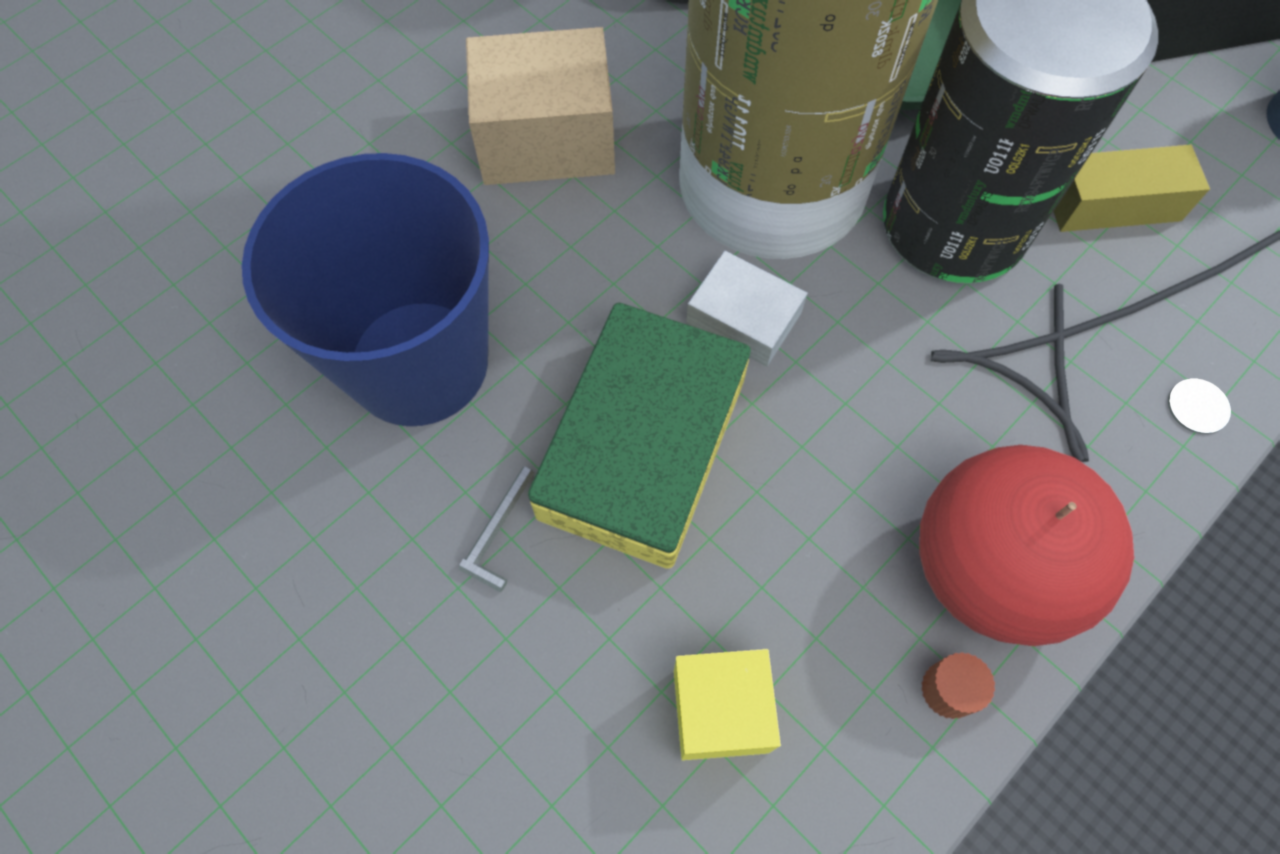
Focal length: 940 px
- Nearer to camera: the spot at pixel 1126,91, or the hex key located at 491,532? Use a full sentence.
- Measured from the camera, the closer of the spot at pixel 1126,91 and the hex key located at 491,532 is the spot at pixel 1126,91.
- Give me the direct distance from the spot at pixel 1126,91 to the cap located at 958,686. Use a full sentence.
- A straight line from the spot at pixel 1126,91 to the cap located at 958,686 would be 21.0cm long.
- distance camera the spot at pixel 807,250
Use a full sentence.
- Along the camera's viewing axis, the spot at pixel 807,250 is 42.0cm out.
